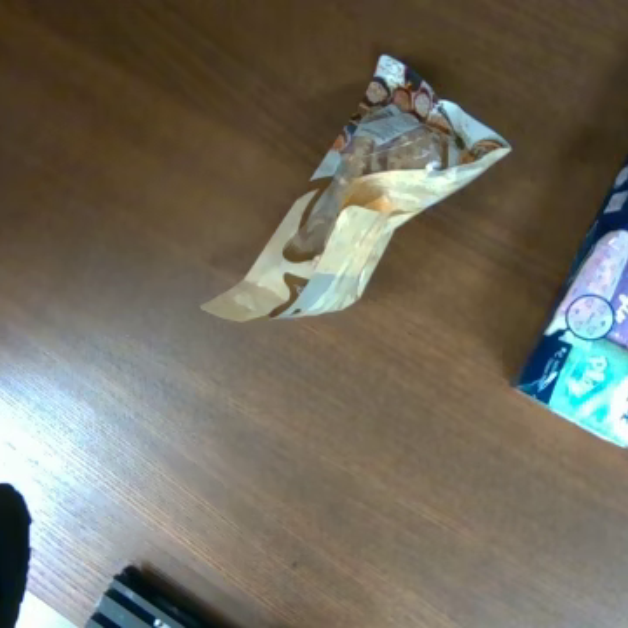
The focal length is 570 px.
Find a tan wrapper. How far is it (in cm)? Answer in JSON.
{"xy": [283, 278], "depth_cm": 38.7}
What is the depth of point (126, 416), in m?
0.421
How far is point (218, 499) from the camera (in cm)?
40.9
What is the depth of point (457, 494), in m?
0.390
